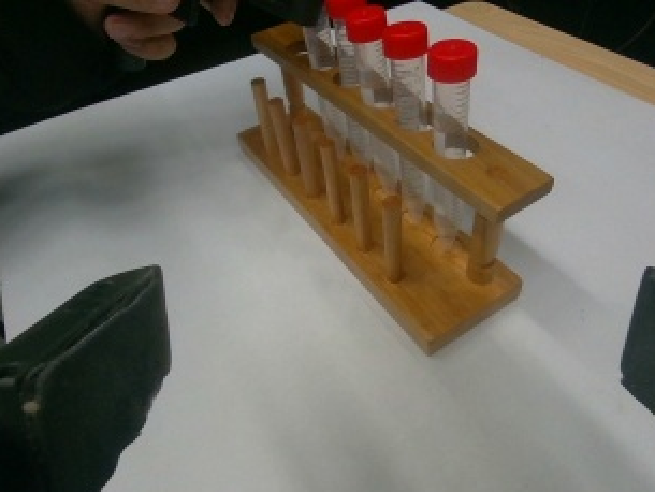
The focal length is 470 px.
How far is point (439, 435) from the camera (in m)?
0.219
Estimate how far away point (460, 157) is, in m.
0.223
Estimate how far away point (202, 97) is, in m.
0.454
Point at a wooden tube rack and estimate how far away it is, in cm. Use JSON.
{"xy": [443, 288], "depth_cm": 25.7}
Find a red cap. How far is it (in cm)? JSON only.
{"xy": [454, 52], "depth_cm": 19.3}
